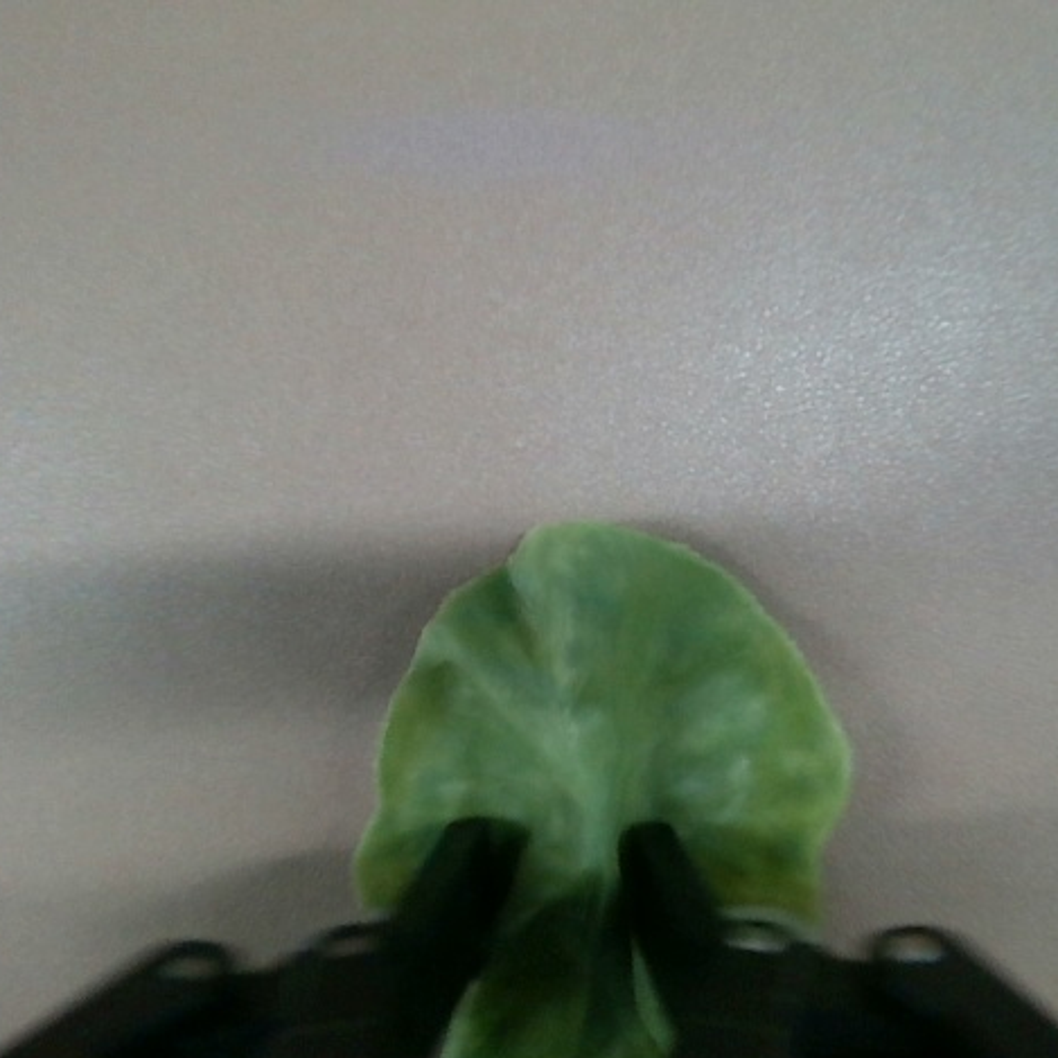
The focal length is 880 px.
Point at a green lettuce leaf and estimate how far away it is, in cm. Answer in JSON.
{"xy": [603, 686], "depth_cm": 12.8}
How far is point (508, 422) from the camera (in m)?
0.147
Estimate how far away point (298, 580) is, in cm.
15.0
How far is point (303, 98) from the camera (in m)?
0.145
